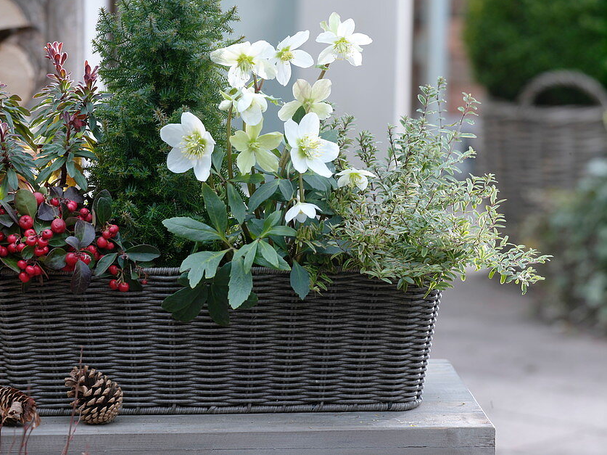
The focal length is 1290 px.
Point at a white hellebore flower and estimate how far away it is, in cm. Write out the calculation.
Location: (189, 146)
Endpoints: (180, 115), (201, 181)
Size in the image = √((201 − 180)² + (181 − 115)²) = 69 px
Actual size ≈ 8.0 cm
Depth = focal length × actual size ÷ size in the image = 1290 × 8.0 ÷ 69 = 149.6 cm
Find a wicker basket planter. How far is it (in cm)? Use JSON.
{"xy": [206, 354], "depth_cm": 153.1}
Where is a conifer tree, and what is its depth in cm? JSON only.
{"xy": [159, 79], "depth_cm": 155.3}
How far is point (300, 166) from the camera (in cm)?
147.1
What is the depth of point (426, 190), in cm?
153.2
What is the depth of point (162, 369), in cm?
153.4
